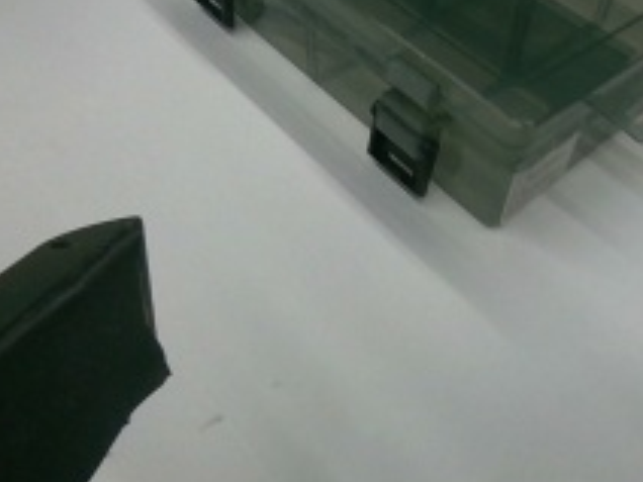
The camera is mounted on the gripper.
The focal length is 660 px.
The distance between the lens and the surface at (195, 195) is 9.1in.
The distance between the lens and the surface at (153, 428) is 7.2in.
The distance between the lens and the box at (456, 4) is 10.2in.
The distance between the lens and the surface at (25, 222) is 8.9in.
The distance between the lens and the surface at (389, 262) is 8.3in.
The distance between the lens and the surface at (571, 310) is 7.8in.
